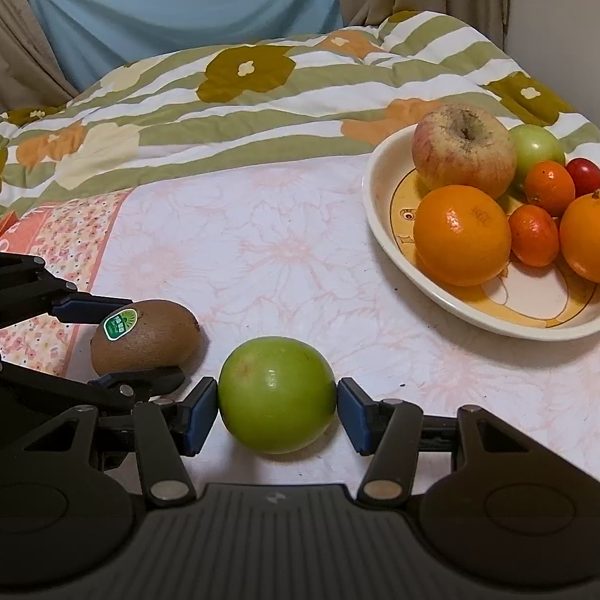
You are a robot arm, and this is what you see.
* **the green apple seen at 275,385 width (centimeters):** 4.4
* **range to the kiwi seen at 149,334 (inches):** 7.2
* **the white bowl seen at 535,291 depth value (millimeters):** 183
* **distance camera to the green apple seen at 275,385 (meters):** 0.126
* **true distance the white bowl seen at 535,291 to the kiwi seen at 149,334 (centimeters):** 22.8
